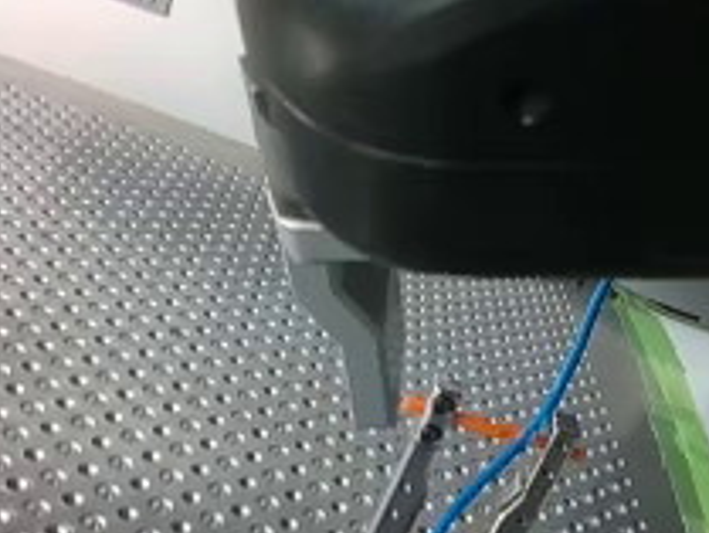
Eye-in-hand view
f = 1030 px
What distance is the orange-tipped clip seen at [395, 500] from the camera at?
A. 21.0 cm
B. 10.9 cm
A
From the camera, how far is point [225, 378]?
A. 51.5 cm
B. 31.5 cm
A
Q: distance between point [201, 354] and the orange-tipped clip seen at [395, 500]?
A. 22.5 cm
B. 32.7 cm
B
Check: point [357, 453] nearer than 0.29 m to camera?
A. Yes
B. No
B
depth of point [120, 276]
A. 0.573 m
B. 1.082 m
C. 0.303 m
A
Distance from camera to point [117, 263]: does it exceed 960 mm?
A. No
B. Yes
A
